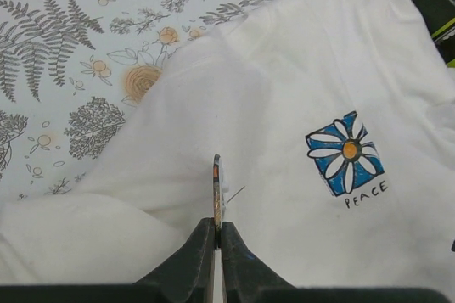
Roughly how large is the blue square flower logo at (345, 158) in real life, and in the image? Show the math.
True size ≈ 6.9 cm
Endpoints: (328, 126), (360, 186)
Apparent size = sqrt((360 - 328)^2 + (186 - 126)^2) = 68 px
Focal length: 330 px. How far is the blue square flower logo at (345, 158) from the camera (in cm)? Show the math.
Depth = focal length * true size / apparent size = 330 * 6.9 / 68 = 33.5 cm
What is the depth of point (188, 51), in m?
0.296
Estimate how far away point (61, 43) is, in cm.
28.6
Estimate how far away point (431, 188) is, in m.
0.360
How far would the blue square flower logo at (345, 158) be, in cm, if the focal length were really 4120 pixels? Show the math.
Depth = focal length * true size / apparent size = 4120 * 6.9 / 68 = 418.1 cm
